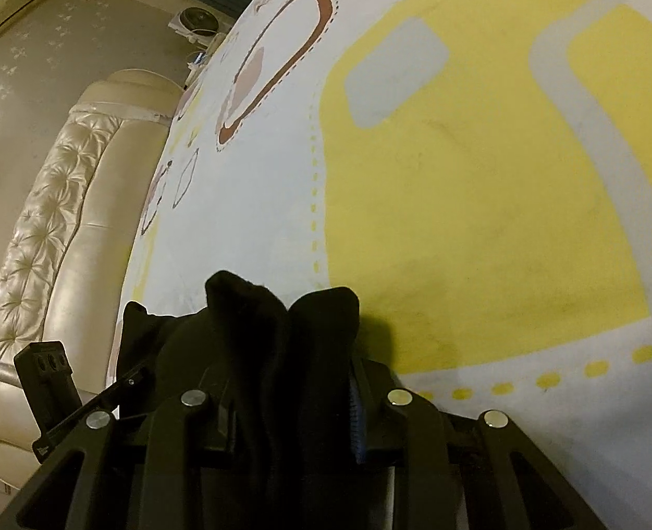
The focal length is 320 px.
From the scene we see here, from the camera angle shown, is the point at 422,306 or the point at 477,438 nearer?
the point at 477,438

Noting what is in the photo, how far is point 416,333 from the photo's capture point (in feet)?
0.32

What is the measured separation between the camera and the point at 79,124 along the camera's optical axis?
1.07m

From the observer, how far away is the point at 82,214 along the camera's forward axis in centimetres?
96.4

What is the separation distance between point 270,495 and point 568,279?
0.327 ft

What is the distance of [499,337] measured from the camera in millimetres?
75

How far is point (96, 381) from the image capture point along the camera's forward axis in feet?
2.61

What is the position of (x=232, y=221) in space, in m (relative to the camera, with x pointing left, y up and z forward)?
(0.077, 0.036, 0.254)

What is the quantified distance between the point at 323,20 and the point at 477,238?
27.2 centimetres

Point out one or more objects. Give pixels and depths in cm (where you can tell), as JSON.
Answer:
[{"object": "pants", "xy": [277, 331], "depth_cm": 10.0}, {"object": "cream padded headboard", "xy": [54, 211], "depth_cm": 91.7}, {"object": "air conditioner", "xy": [17, 8]}]

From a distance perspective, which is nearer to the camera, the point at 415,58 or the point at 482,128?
the point at 482,128

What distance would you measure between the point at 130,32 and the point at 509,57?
8.928ft

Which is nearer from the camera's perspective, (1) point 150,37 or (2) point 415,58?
(2) point 415,58

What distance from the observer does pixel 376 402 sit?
8.0cm

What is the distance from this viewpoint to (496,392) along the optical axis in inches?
2.80

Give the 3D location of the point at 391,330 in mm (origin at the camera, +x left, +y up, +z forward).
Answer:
(-22, -22, 105)

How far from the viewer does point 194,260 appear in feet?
1.04

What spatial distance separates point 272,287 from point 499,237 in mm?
122
